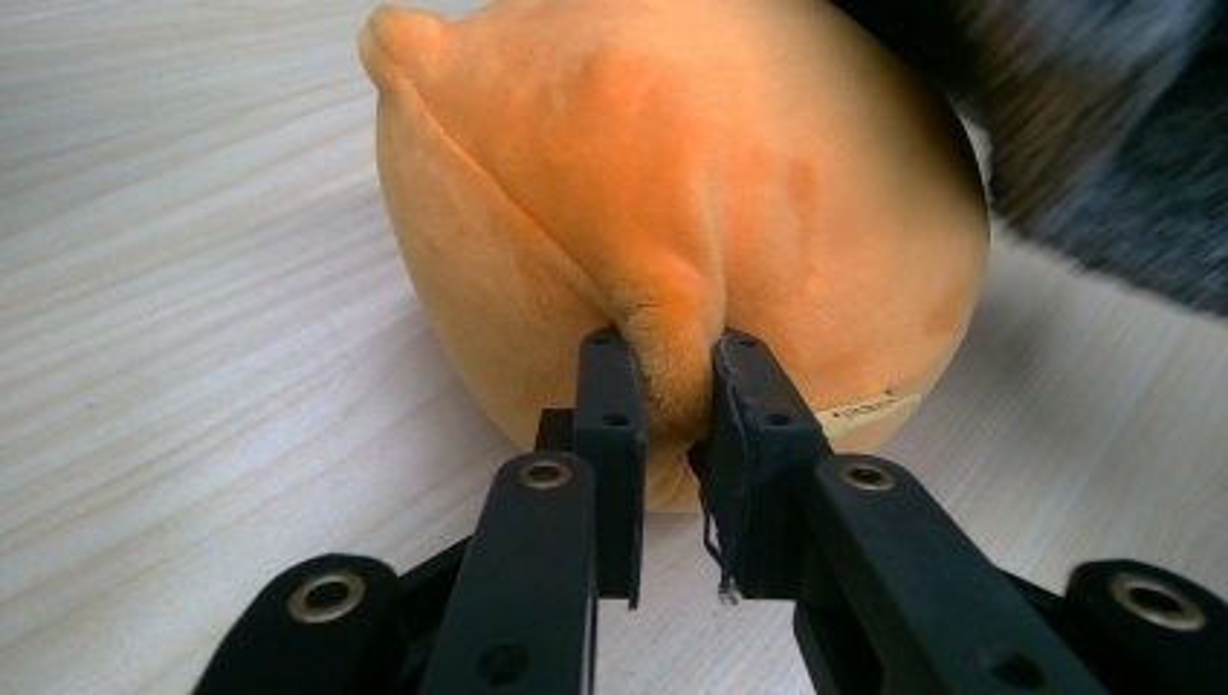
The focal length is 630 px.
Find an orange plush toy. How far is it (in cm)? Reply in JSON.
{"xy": [676, 166], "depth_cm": 9.9}
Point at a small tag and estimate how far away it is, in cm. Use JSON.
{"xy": [841, 418], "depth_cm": 10.8}
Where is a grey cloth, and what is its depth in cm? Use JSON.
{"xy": [1090, 79], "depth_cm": 12.2}
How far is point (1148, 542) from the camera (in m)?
0.202
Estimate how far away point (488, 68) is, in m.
0.106
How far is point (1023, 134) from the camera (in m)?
0.135
